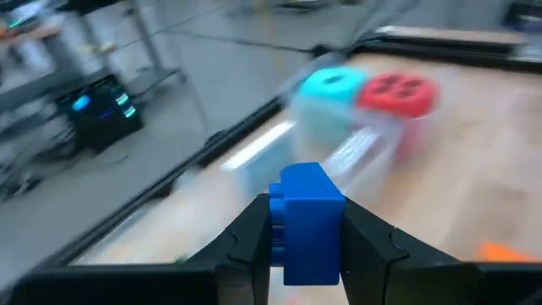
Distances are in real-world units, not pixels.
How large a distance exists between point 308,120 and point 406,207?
0.158 metres

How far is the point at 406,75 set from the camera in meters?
0.336

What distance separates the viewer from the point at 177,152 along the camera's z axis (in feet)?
6.347

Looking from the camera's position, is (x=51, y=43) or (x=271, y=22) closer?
(x=51, y=43)

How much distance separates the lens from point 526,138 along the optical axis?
0.338m

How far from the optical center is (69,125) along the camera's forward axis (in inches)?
77.84

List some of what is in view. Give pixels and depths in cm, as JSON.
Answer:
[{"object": "blue brick", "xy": [309, 222], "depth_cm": 8.7}]

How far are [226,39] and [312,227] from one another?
407.0cm

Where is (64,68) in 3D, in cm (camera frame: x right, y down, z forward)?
(-161.2, -67.7, 210.1)

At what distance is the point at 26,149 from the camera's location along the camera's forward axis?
231.5 cm

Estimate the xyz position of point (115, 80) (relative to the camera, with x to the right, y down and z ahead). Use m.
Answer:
(-1.204, -0.578, 2.082)

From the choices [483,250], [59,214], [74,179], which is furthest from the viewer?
[74,179]

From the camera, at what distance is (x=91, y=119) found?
2.053 meters

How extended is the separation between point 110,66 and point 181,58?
1460 mm

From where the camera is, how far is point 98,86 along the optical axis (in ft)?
6.648

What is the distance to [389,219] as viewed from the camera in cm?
28.7

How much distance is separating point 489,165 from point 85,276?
1.292 feet

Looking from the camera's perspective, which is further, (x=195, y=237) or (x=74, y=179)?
(x=74, y=179)
